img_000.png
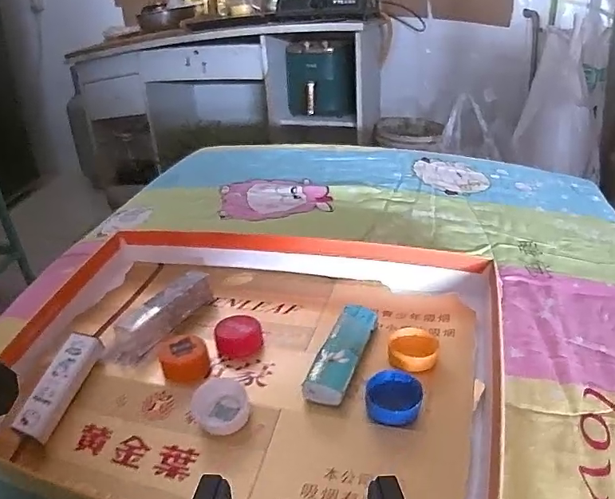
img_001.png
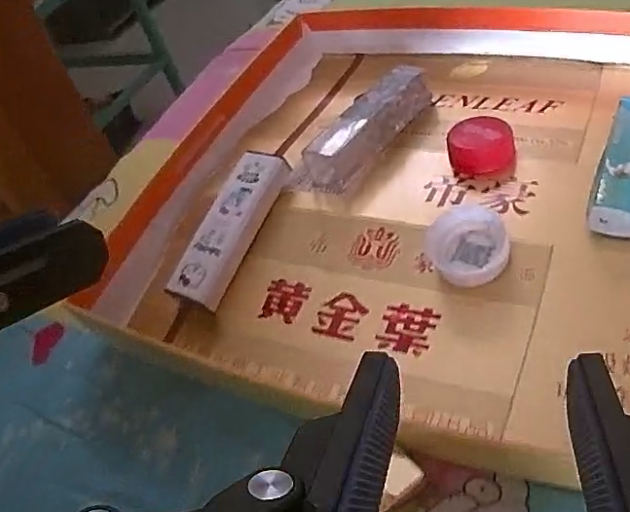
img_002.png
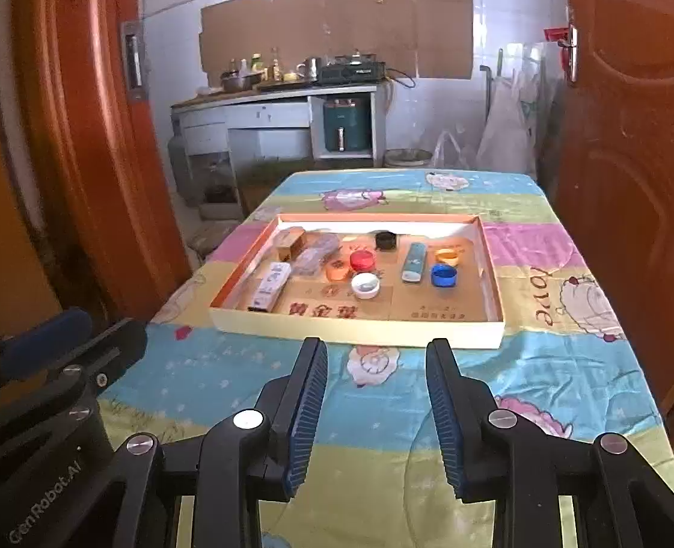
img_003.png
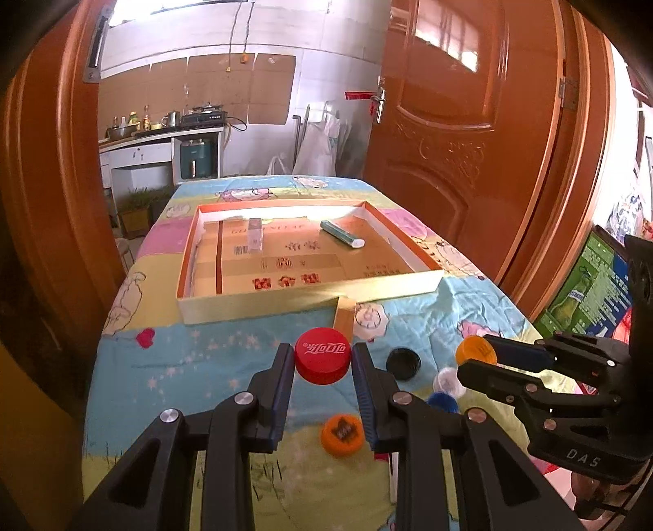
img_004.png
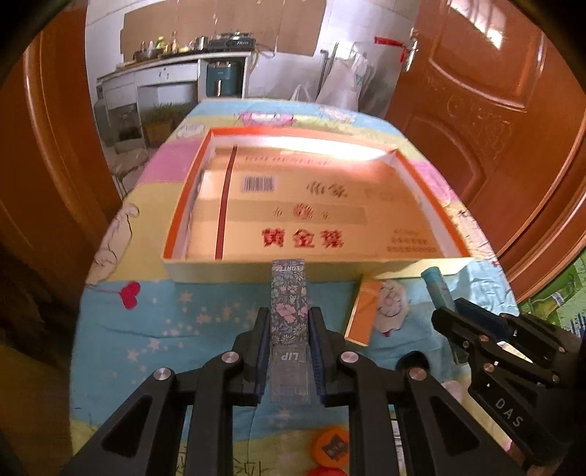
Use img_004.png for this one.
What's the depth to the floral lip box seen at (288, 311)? 11.2 centimetres
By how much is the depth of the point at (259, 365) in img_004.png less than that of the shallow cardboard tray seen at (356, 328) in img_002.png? 27.2 centimetres
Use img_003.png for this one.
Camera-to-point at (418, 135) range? 75.7 centimetres
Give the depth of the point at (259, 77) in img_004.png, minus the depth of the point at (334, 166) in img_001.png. 117.7 centimetres
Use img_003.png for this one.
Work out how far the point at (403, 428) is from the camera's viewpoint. 6.9 centimetres
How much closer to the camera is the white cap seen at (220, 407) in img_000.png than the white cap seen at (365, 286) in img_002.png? 17.4 centimetres
